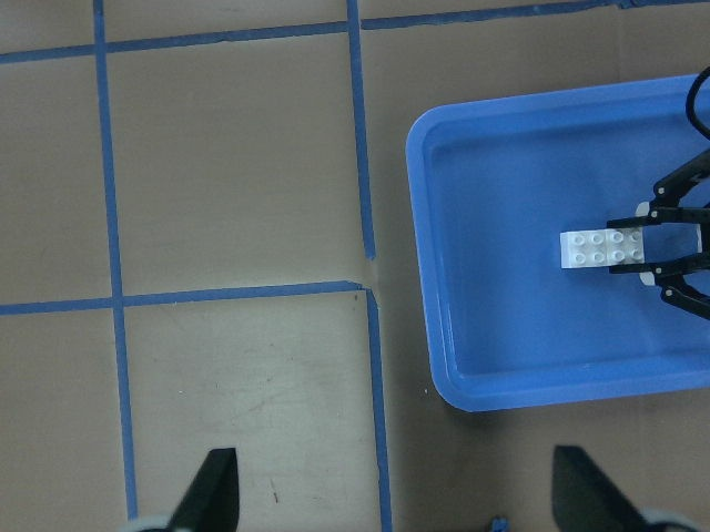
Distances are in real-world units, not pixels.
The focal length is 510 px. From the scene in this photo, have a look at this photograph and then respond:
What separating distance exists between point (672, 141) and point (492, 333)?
238 mm

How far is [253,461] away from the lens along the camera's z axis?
48.3 centimetres

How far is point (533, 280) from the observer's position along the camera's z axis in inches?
18.54

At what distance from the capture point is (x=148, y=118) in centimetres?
48.4

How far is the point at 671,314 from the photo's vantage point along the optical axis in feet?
1.53

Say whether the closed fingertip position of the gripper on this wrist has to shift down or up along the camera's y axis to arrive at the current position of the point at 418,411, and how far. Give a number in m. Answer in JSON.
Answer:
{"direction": "down", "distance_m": 0.076}

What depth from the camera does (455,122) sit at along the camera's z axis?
0.45m

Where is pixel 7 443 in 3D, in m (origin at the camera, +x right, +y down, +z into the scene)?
(-0.338, 0.169, 0.493)

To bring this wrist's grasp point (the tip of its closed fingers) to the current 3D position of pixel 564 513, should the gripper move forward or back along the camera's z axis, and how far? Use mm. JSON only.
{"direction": "back", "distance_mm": 23}

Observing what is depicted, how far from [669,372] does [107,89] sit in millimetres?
571

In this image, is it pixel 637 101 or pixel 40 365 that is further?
pixel 40 365

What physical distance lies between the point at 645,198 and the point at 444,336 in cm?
22.2

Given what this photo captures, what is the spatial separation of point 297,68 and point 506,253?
258 millimetres

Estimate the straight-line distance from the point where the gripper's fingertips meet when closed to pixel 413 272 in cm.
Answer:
32.2

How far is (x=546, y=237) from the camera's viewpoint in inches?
18.51

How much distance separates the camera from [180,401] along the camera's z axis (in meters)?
0.48

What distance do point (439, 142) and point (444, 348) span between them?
0.610 feet

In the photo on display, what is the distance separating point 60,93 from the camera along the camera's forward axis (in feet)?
1.60

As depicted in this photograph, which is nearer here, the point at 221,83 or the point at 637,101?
the point at 637,101

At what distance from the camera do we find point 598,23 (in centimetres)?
46.7

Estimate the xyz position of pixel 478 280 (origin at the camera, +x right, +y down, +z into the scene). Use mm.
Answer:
(111, 12, 473)

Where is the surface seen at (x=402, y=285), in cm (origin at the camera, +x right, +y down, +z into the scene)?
(4.1, 1.6, 47.6)

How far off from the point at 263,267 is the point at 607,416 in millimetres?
344

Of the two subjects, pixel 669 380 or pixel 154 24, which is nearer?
pixel 669 380

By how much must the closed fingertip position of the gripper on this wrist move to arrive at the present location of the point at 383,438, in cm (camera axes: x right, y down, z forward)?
(1.1, 10.1, 31.8)
